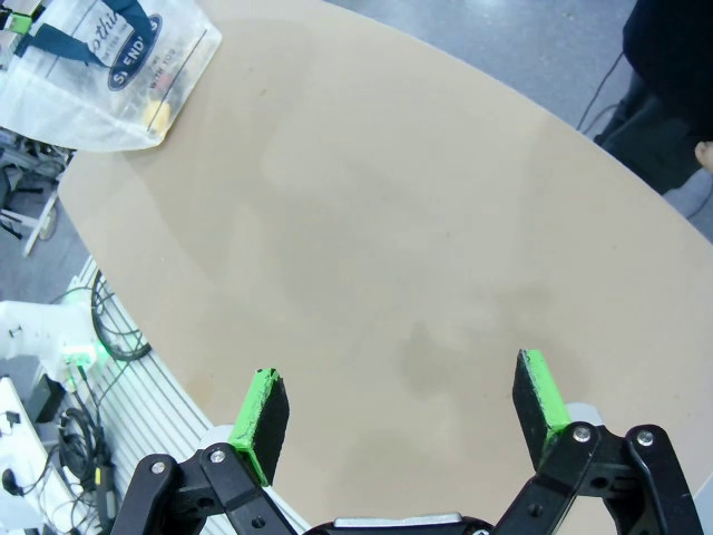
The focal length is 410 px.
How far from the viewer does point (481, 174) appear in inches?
13.86

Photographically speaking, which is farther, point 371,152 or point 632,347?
point 371,152

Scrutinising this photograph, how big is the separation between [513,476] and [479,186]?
25.7 cm

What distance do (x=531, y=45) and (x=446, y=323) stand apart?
118.4 centimetres

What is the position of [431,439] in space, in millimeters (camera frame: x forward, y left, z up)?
(328, -70, -139)

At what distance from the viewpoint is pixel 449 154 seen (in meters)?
0.366

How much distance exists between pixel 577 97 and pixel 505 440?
111.1 centimetres

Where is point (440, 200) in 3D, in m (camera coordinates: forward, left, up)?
(0.362, -0.082, 0.072)

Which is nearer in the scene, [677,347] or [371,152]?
[677,347]

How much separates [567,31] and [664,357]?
1.249 meters

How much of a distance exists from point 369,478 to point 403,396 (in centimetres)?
8.4

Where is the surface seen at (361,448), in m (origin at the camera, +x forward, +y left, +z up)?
(0.346, -0.010, -0.153)

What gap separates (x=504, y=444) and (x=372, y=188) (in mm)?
262

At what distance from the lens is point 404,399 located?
342 mm

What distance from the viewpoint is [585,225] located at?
313mm

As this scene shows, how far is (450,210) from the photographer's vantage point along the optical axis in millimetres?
357

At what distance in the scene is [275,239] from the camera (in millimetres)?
413

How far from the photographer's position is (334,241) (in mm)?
390

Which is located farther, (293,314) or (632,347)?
(293,314)

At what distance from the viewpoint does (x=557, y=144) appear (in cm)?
33.1

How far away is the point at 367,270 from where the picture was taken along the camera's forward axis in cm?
37.4
